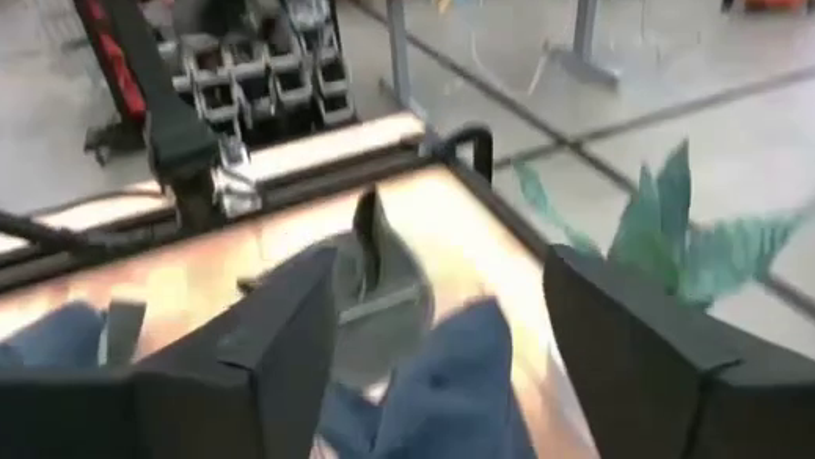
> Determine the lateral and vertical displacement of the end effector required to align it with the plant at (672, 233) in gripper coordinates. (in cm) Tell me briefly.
Go 17 centimeters right and 9 centimeters down.
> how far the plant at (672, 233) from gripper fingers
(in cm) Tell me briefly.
The gap is 27 centimeters.
